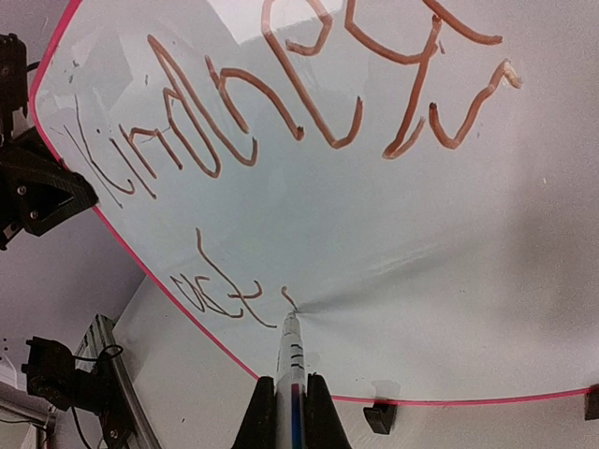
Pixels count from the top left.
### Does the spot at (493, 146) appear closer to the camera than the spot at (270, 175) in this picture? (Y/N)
Y

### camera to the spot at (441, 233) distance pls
approximately 10.5 centimeters

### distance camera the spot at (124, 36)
approximately 9.9 centimeters

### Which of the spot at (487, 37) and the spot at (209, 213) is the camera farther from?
the spot at (209, 213)

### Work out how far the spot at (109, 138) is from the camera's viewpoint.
approximately 13.8 centimeters

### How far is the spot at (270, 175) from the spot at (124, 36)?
approximately 8.1 centimeters

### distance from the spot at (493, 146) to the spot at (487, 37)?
approximately 3.1 centimeters

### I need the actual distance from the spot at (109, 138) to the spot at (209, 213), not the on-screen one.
approximately 6.4 centimeters

